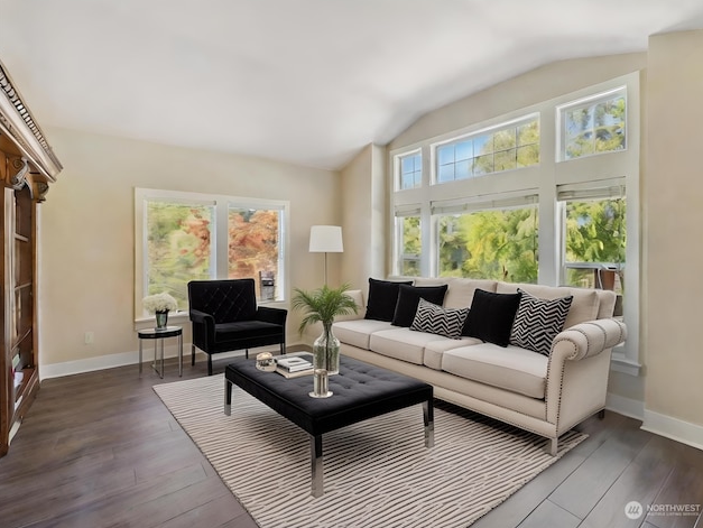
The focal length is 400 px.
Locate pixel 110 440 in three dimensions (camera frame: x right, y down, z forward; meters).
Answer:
(-1.59, 1.16, 2.65)

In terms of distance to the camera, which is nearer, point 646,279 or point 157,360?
point 646,279

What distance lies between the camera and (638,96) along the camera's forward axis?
10.0 feet

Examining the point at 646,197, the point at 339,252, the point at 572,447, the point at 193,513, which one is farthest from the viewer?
the point at 339,252

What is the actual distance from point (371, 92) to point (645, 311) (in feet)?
10.3

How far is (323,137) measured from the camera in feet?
16.2

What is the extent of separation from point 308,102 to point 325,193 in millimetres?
1741

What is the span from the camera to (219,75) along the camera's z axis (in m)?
3.58

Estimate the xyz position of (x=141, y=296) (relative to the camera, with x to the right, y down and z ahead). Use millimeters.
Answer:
(-2321, 359, 4437)

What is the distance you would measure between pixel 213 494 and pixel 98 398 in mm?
1961

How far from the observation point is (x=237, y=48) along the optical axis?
326cm

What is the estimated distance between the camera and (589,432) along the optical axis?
2741 mm

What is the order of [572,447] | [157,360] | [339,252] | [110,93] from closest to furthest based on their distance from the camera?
[572,447] < [110,93] < [157,360] < [339,252]

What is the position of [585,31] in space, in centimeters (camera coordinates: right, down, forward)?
(175, -174, 296)

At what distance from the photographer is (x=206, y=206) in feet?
15.9

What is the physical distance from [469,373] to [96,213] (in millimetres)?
3973

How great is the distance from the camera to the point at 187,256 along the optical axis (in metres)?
4.78

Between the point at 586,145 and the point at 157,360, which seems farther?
the point at 157,360

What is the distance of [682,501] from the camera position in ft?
6.47

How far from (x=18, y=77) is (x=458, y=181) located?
412 centimetres

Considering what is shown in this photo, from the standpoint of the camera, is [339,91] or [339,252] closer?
[339,91]

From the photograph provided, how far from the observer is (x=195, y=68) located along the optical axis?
136 inches

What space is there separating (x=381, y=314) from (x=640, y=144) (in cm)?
273
